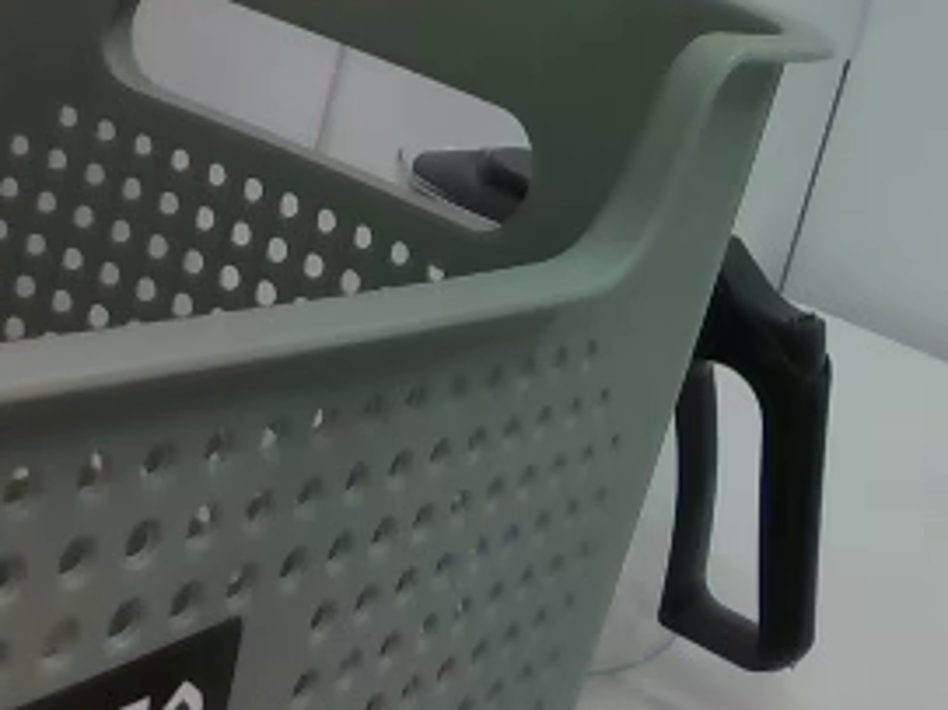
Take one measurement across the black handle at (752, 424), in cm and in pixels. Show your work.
Actual span ≈ 9.8 cm
Edge pixels: (733, 661), (765, 278)
Span in the image = sqrt((765 - 733)^2 + (661 - 278)^2) = 384 px
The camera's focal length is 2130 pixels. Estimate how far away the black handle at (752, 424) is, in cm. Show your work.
Distance = focal length * actual span / span in the image = 2130 * 9.8 / 384 = 54.4 cm
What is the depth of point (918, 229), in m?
0.973
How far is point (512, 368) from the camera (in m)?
0.315
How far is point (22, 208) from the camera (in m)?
0.476
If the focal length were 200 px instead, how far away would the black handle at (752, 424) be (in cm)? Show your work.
Distance = focal length * actual span / span in the image = 200 * 9.8 / 384 = 5.1 cm
